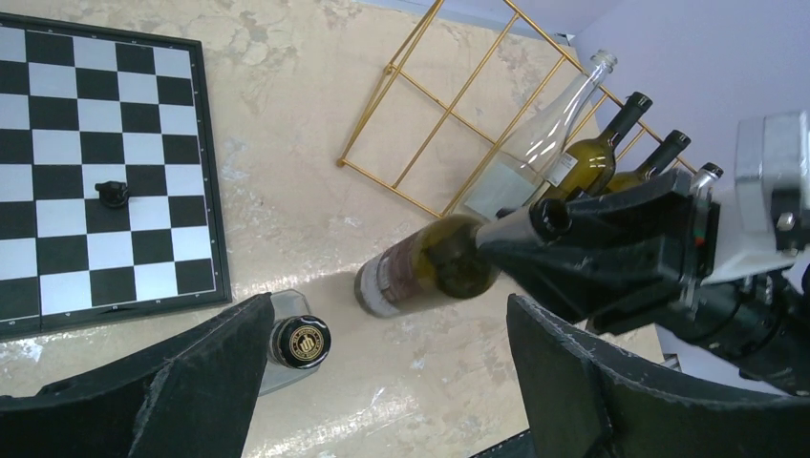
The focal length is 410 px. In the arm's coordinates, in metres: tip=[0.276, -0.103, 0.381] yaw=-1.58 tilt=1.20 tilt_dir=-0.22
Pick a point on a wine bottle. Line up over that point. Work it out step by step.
Wine bottle: pixel (429, 271)
Going straight down, the gripper lands at: (316, 320)
Error right in the picture ≈ 0.102 m
Error up in the picture ≈ 0.047 m
Picture right, in the arm's axes = (cos(yaw), sin(yaw)) = (cos(-1.58), sin(-1.58)) = (-0.009, -1.000)
Picture up, in the arm's axes = (-sin(yaw), cos(yaw)) = (1.000, -0.009)
Move = error right × picture right + error up × picture up = 0.102 × (-0.009, -1.000) + 0.047 × (1.000, -0.009) = (0.046, -0.102) m
Target = tip + move = (0.276, -0.103) + (0.046, -0.102) = (0.322, -0.205) m
Distance to move = √(0.046² + (-0.102)²) = 0.112 m
Lined up before moving (within 0.02 m)? 0.112 ≥ 0.02, so no
